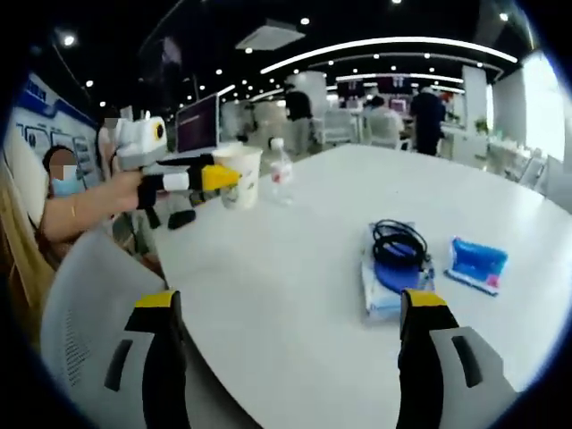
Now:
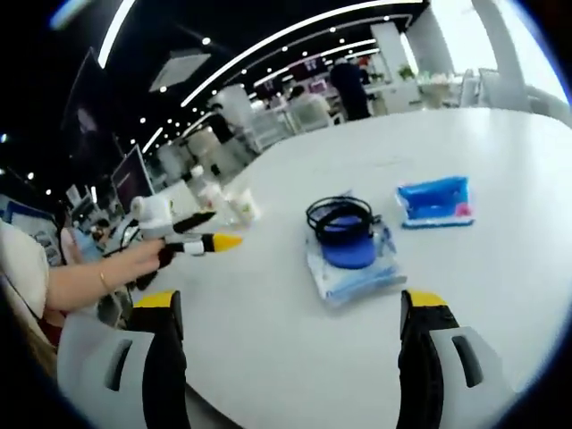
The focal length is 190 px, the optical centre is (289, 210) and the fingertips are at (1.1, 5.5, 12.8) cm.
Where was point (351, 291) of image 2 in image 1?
[391, 312]
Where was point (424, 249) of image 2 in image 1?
[454, 300]
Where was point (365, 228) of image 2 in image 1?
[418, 262]
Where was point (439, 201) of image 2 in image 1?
[477, 264]
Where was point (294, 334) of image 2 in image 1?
[328, 334]
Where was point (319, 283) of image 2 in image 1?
[367, 295]
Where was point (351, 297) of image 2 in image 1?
[389, 317]
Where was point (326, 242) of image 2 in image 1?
[380, 260]
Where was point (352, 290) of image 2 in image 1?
[392, 312]
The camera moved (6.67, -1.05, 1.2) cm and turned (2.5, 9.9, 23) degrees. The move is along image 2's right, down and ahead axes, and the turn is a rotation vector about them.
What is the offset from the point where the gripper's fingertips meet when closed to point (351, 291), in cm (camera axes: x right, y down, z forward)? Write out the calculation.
In image 1: (391, 312)
Lens distortion: too large to triangulate
Depth by eye: about 19.0 cm
Right of the camera: about 6.9 cm
Down from the camera: about 9.1 cm
Offset = (right, down, depth) - fingertips = (6.9, 9.1, 19.0) - (1.1, 5.5, 12.8) = (5.8, 3.6, 6.2) cm
Between the fingers? no
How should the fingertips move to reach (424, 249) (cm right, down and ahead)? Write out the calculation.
In image 1: (454, 300)
Lens distortion: too large to triangulate
Depth by eye: about 20.7 cm
Right of the camera: about 18.2 cm
Down from the camera: about 5.3 cm
Offset = (right, down, depth) - fingertips = (18.2, 5.3, 20.7) - (1.1, 5.5, 12.8) = (17.1, -0.2, 7.9) cm
Between the fingers? no
